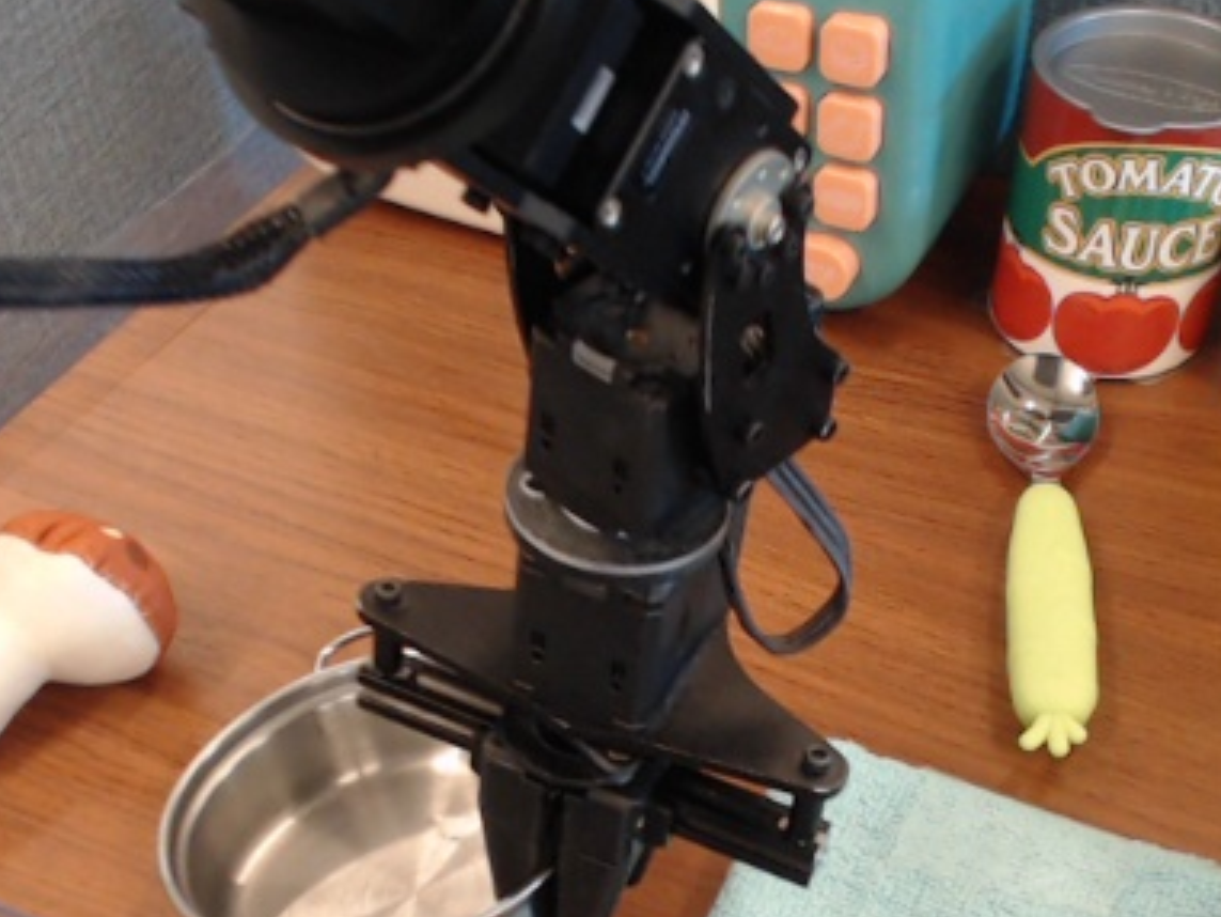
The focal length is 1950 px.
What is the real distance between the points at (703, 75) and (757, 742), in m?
0.14
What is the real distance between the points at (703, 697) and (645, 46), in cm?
14.3
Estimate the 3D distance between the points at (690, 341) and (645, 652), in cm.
5.9
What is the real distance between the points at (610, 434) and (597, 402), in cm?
0.6
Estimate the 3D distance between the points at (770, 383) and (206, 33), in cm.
10.7
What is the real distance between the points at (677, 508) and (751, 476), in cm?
1.4
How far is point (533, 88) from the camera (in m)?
0.22
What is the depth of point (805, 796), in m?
0.36
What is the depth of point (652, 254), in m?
0.28
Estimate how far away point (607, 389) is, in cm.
31.4
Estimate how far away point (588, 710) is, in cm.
36.4
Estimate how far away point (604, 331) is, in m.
0.32
